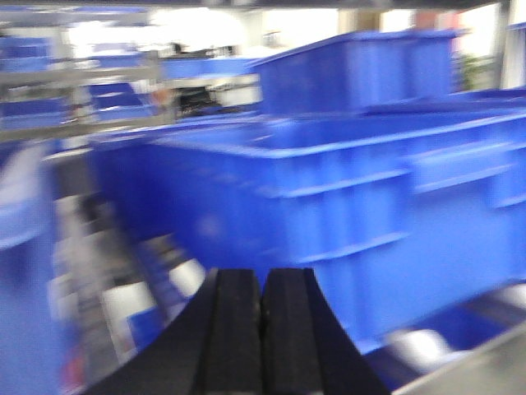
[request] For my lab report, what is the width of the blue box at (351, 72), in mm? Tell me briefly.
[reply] From the image, the width of the blue box at (351, 72) is estimated at 150 mm.
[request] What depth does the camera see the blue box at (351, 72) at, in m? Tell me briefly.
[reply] The blue box at (351, 72) appears at a camera distance of 0.850 m.
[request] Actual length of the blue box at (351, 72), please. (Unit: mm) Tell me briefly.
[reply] The span of the blue box at (351, 72) along its longest direction is 443 mm.
